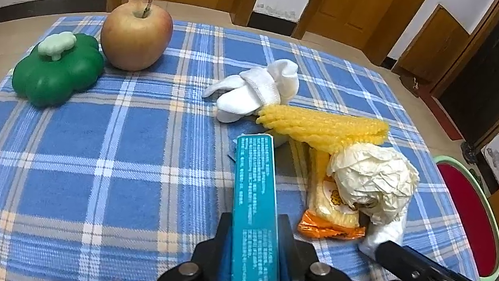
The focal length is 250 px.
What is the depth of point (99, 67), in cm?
18.0
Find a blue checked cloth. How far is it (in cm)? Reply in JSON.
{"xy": [102, 187], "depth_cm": 13.9}
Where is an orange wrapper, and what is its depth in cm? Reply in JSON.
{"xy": [312, 226], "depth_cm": 16.0}
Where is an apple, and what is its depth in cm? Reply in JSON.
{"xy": [136, 33], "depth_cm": 17.5}
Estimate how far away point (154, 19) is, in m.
0.184
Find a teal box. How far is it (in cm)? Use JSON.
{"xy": [255, 265], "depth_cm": 9.1}
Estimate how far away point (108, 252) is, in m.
0.118
